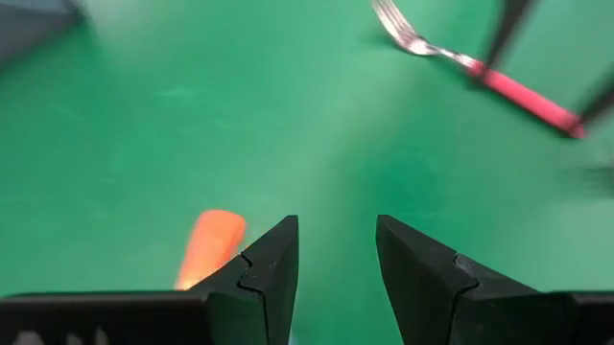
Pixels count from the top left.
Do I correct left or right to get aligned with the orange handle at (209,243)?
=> Left.
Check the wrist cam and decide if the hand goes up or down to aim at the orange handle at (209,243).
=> Down.
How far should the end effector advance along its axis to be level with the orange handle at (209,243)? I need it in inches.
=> Roughly 1.4 inches.
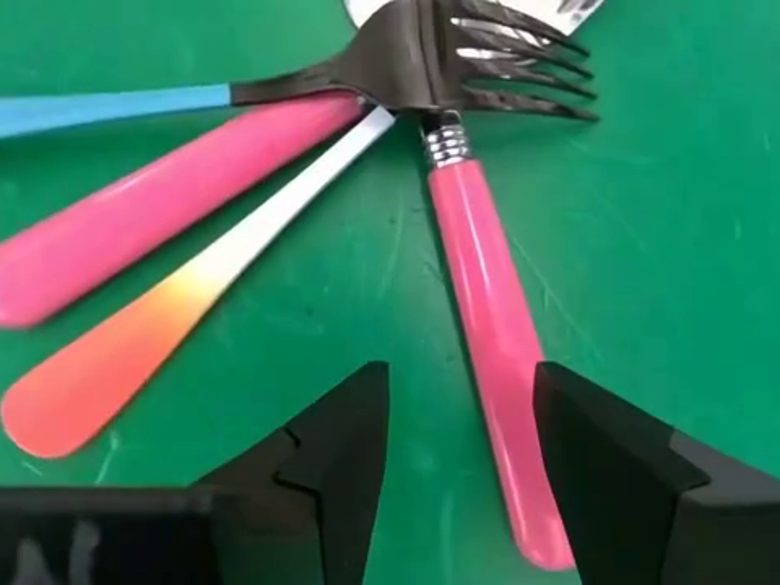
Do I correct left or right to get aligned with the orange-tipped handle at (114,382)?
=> Left.
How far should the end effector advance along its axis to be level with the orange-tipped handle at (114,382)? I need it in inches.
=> Roughly 0.4 inches.
